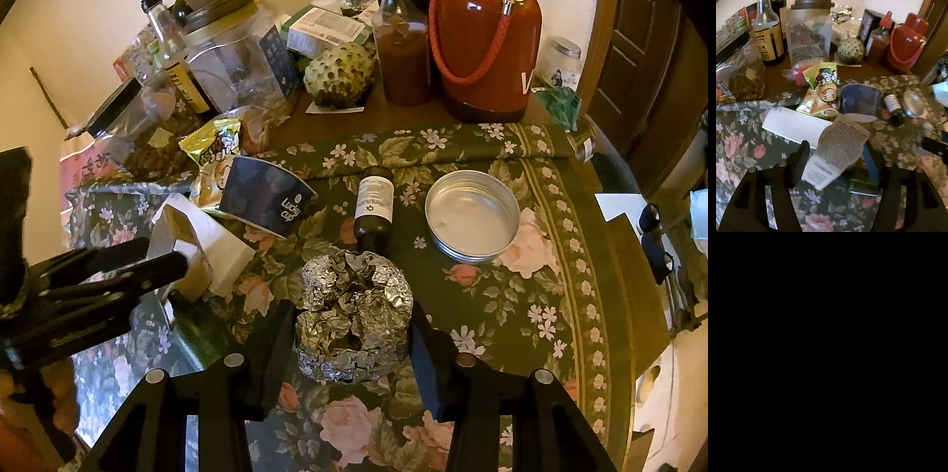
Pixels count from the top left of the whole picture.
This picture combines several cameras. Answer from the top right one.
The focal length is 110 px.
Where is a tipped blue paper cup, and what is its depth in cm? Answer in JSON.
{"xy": [859, 102], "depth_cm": 14.8}
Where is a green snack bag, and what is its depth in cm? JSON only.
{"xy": [821, 92], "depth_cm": 17.1}
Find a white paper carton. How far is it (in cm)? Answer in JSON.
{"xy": [793, 125], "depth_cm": 16.5}
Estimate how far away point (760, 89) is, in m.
0.179
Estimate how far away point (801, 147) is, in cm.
10.4
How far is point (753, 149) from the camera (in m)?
0.148
